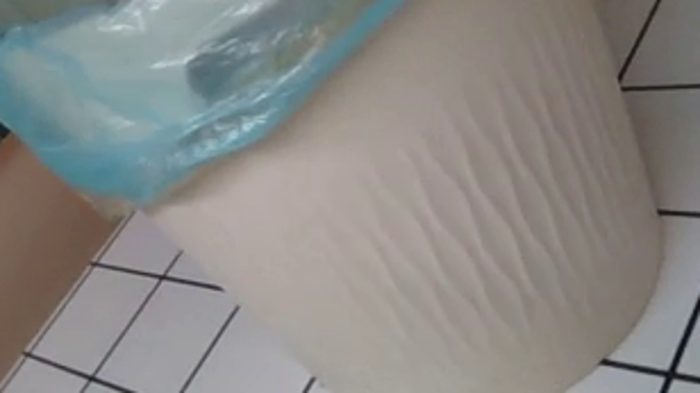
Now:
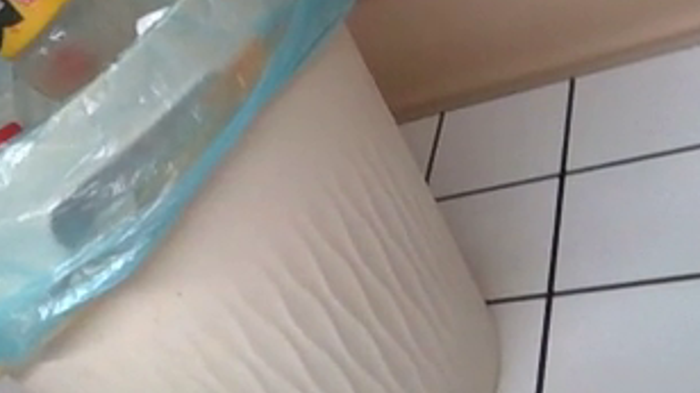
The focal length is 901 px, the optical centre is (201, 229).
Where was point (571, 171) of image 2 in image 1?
out of view
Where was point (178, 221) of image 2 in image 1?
[319, 88]
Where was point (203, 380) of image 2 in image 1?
[325, 249]
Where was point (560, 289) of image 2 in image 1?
out of view
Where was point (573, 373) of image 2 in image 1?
out of view
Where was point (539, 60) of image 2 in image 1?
out of view
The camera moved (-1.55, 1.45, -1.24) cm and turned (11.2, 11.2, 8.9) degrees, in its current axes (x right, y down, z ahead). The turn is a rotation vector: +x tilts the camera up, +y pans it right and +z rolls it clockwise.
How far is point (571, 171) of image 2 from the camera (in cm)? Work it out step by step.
Same point in image 1: out of view, so can't triangulate
Estimated depth ≈ 57.6 cm
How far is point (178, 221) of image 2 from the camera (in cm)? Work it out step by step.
Same point in image 1: (319, 88)
Lens distortion: small
Without the rotation = (319, 88) rotated by (-11.2, -11.2, -8.9) degrees = (133, 263)
Parallax in x = 133 − 178 = -45 px
Pixels from centre = 133 − 201 = -68 px
Depth = (focal length × move right − pixels from centre × move ahead) / parallax = (901 × (-1.55) − (-68) × (-1.24)) / (-45) = (-1396.55 − 84.32) / (-45) = -1480.87 / (-45) = 32.9 cm
